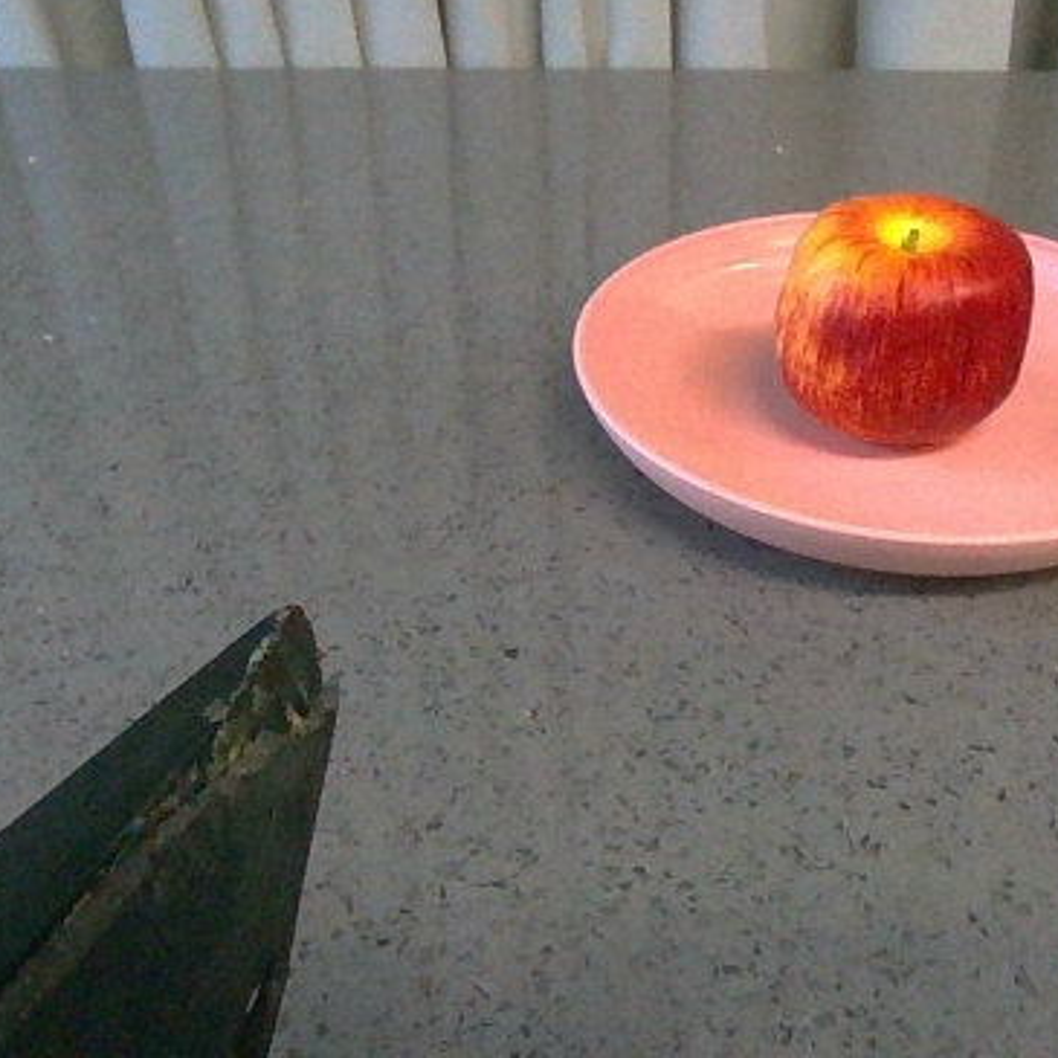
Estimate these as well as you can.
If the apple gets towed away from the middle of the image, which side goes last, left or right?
left
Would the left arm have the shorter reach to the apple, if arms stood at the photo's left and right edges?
no
